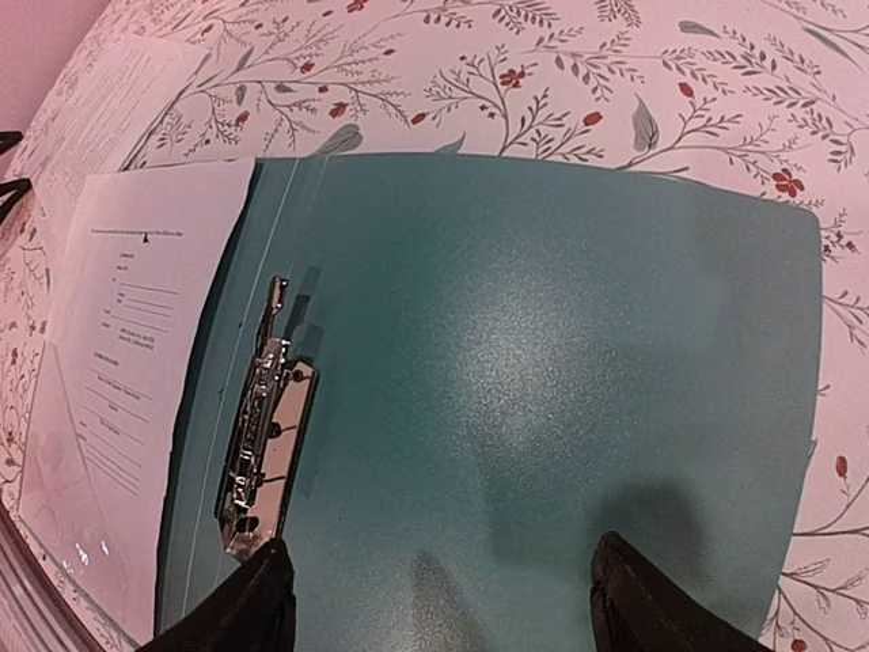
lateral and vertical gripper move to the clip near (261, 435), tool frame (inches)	left 2.9, then down 1.2
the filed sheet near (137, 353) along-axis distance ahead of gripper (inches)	5.7
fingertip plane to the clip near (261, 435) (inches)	3.3
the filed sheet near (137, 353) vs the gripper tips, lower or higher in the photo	higher
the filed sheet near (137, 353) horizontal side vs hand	left
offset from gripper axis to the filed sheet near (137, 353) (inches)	left 7.0, then down 1.1
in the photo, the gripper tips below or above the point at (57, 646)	above
